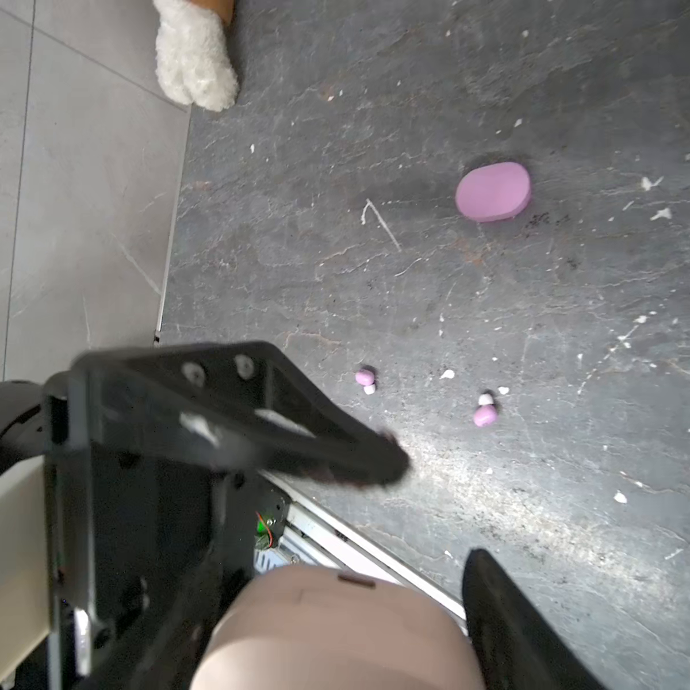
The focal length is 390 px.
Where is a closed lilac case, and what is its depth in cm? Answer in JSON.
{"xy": [494, 191], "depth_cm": 32.6}
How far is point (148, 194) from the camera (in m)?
0.645
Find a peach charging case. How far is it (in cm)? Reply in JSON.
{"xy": [333, 633], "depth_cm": 7.2}
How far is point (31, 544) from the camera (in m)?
0.110
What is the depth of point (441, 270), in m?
0.376
